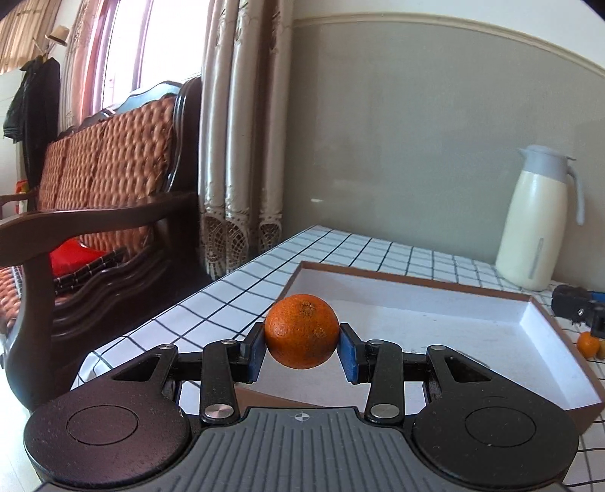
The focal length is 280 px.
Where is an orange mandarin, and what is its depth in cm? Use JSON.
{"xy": [301, 330], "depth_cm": 11.8}
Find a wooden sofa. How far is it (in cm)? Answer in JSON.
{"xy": [95, 212], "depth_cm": 42.6}
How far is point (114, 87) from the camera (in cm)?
125.3
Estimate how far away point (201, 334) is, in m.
0.271
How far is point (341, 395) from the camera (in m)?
0.210
